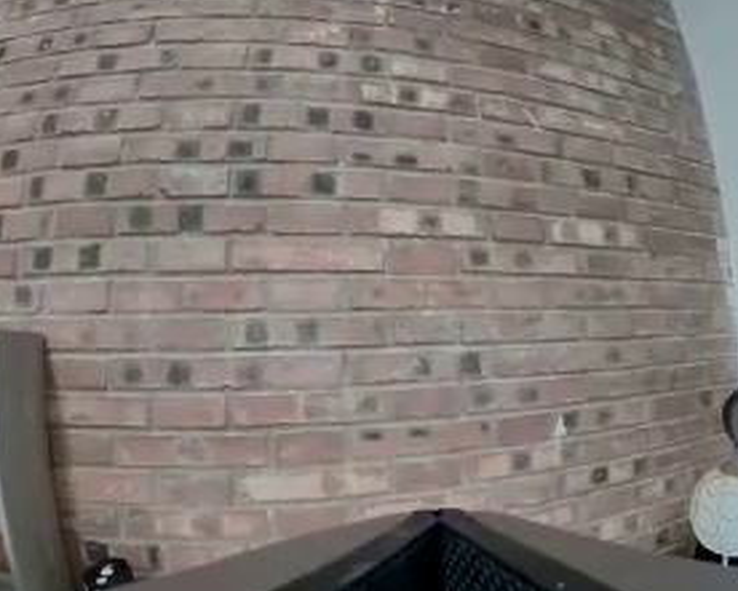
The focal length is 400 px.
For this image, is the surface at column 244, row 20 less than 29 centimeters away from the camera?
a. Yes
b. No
b. No
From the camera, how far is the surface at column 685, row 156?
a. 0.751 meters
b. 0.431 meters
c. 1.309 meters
a. 0.751 meters
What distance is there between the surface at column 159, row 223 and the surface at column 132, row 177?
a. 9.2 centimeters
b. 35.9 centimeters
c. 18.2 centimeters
a. 9.2 centimeters
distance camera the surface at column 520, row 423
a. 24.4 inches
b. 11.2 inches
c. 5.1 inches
a. 24.4 inches
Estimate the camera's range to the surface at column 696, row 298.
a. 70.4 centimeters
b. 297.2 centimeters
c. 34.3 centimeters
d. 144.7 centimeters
a. 70.4 centimeters
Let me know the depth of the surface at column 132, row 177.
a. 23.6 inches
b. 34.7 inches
a. 23.6 inches
